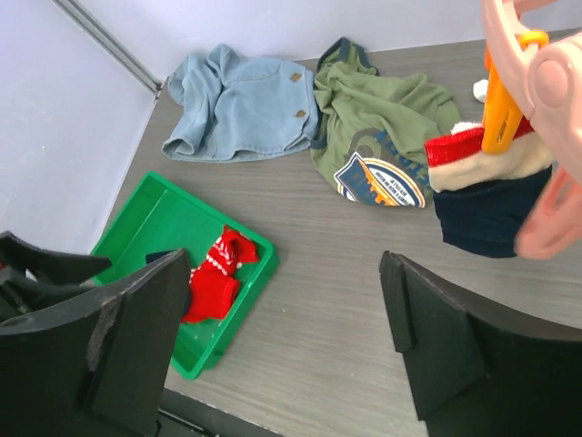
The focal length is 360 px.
**Can you tell me which is farther away, pixel (289, 217) or pixel (156, 199)? Answer in a sentence.**
Depth comparison of pixel (289, 217) and pixel (156, 199): the farther is pixel (156, 199).

**Tell me: pixel (488, 269) or pixel (259, 285), which is nearer the camera? Answer in a sentence.**
Between pixel (488, 269) and pixel (259, 285), the lens is nearest to pixel (488, 269).

**Next: pixel (193, 45) or pixel (369, 16), which is closer to the camera? Answer in a sentence.**
In the comparison between pixel (193, 45) and pixel (369, 16), the closer to the camera is pixel (369, 16).

